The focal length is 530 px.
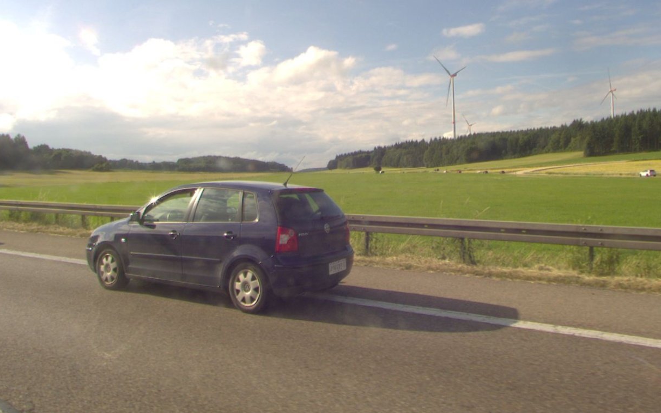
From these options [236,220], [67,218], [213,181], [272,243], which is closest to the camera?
[272,243]

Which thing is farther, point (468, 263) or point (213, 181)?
point (468, 263)

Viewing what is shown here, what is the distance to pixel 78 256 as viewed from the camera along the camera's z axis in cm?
1041

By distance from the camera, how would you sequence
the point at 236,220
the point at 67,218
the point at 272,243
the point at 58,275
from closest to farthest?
the point at 272,243, the point at 236,220, the point at 58,275, the point at 67,218

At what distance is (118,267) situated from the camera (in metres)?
7.18

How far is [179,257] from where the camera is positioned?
6.51 metres

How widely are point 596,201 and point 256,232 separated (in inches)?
2284

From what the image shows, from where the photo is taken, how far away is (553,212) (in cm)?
4333

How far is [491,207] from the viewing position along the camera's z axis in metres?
51.0

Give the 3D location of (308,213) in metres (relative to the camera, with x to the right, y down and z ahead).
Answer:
(-0.27, 0.08, 6.53)

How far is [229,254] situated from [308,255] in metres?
0.93

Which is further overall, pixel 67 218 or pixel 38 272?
pixel 67 218

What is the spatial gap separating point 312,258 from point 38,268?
5568mm

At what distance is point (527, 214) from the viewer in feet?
136

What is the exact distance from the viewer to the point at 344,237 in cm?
643

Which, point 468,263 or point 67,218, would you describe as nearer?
point 468,263

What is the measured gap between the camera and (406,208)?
52.3 m

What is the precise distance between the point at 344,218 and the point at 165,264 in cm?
227

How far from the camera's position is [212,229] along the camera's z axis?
20.7ft

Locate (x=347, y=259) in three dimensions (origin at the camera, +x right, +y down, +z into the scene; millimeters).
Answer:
(202, 591, 6376)

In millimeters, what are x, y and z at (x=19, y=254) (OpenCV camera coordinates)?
(-5958, 880, 10553)

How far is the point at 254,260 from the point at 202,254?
0.63m

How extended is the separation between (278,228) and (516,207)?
154 feet
